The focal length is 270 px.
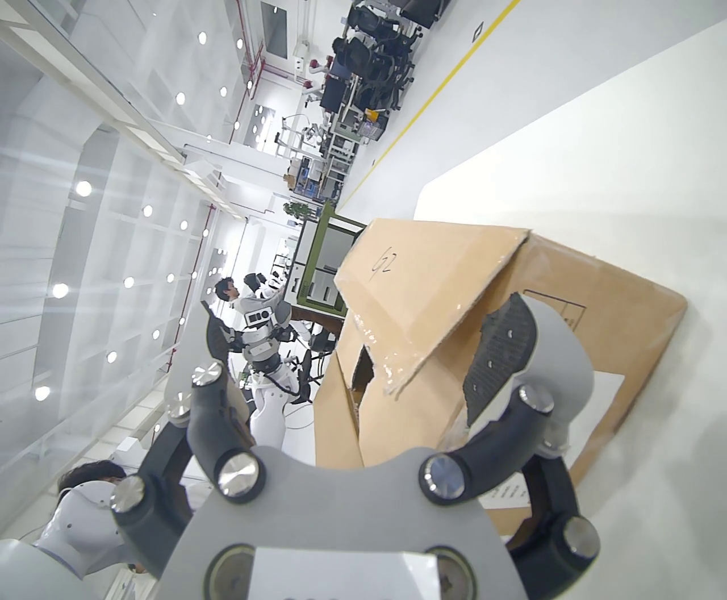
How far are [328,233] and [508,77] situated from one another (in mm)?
1444

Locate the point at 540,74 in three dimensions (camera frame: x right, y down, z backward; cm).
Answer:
(95.2, -106.8, -120.8)

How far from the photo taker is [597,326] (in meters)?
0.158

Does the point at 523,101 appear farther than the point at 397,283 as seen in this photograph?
Yes

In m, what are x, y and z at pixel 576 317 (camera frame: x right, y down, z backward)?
(0.138, 0.015, -0.154)

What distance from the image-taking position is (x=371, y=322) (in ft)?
0.815

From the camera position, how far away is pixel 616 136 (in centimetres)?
23.7

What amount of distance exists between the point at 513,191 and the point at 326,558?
0.450m

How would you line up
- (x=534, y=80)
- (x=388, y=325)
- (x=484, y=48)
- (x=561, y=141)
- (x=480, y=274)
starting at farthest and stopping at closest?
(x=484, y=48)
(x=534, y=80)
(x=561, y=141)
(x=388, y=325)
(x=480, y=274)

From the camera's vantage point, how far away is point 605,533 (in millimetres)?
180

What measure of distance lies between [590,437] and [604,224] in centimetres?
19.2

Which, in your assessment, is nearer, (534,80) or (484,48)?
(534,80)

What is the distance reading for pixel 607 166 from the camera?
24.3 centimetres

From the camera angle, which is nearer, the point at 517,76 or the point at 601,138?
the point at 601,138

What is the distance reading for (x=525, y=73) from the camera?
1324mm

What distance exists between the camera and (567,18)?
3.551 feet

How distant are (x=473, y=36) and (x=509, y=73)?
3.272 ft

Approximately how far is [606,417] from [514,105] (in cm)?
175.4

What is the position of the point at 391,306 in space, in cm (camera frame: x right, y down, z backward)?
(3.7, 1.2, -23.3)

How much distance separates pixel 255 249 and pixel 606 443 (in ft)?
21.016

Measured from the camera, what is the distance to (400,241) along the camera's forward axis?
286 mm

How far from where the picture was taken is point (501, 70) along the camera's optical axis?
1562 millimetres

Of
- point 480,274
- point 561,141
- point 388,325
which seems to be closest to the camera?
point 480,274
